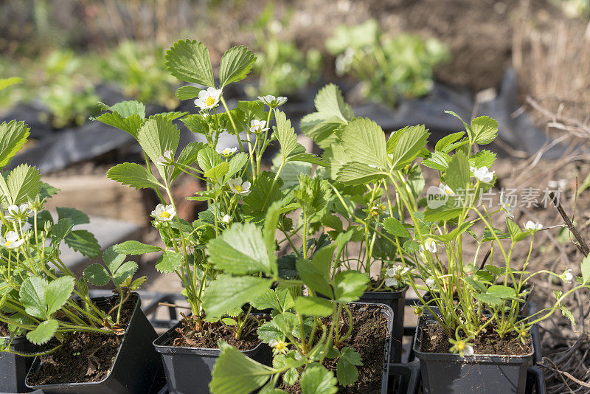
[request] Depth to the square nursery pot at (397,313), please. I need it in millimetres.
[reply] About 685 mm
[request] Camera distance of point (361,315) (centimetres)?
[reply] About 65.0 cm
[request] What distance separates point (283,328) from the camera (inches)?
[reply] About 22.0 in
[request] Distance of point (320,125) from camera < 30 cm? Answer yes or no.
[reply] No
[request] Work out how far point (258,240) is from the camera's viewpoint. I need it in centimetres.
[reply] About 49.3 cm
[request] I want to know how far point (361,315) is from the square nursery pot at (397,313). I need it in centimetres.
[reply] About 5.3 cm
